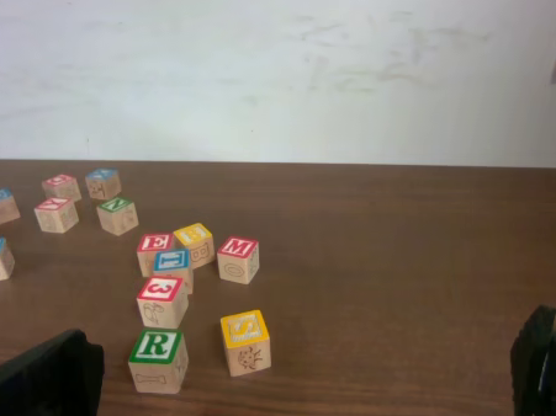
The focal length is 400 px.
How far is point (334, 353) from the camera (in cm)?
30.5
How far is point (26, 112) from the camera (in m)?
0.62
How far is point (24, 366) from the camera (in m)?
0.07
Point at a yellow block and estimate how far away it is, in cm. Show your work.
Pixel: (244, 328)
Edges: (223, 333), (264, 325)
Span in pixels = √((264 − 223)² + (333 − 325)²) = 42 px
Physical span ≈ 3.0 cm
Distance = focal length × physical span / span in pixels = 400 × 3.0 / 42 = 28.6 cm
